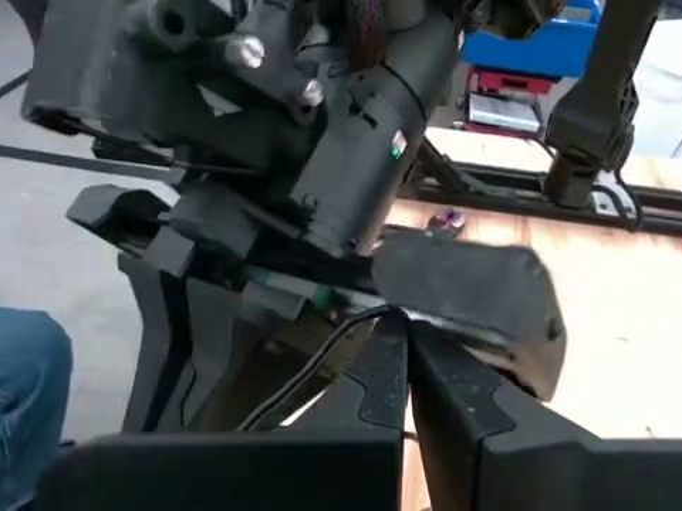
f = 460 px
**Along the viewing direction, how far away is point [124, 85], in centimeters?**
9.1 cm

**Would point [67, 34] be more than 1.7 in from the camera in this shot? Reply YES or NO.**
YES

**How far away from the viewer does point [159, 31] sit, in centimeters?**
8.7 cm

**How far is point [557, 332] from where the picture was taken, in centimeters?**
10.3 cm

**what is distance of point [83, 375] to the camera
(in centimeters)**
126.8 cm

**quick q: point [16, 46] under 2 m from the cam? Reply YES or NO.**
NO

